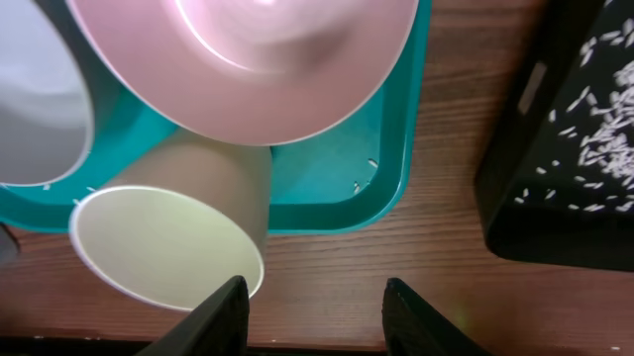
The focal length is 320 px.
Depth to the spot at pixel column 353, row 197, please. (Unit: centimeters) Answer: Approximately 21.3cm
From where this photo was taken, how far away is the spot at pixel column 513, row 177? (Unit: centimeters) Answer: Approximately 15.6cm
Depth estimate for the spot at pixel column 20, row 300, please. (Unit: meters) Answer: Approximately 0.329m
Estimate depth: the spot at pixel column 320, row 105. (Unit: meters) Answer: Approximately 0.138m
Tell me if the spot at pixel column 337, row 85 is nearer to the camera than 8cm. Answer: No
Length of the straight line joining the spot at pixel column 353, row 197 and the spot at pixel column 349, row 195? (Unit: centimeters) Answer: Approximately 0.3cm
